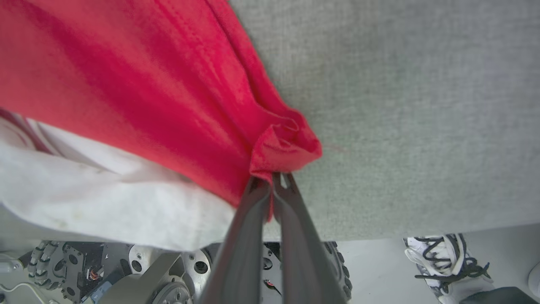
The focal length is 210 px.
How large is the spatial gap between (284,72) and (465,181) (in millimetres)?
95

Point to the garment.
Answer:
(147,93)

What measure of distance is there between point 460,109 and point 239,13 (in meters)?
0.096

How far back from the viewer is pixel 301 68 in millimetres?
84

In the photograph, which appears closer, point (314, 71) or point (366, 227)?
point (314, 71)

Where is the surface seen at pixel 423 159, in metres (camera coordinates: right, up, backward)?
(0.069, -0.004, -0.090)

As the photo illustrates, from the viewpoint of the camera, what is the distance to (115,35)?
84mm

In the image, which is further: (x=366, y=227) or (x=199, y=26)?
(x=366, y=227)

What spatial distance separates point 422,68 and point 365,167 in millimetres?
46

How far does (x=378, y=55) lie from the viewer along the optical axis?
79mm

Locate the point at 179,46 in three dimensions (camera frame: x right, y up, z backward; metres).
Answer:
(-0.037, 0.043, -0.083)

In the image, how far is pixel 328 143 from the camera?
93mm

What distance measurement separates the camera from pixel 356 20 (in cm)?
7.6

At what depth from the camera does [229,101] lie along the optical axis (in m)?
0.089

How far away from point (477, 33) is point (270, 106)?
0.272 feet

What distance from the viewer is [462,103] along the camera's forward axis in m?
0.081

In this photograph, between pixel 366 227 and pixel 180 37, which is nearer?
pixel 180 37

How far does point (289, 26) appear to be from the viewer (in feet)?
0.259
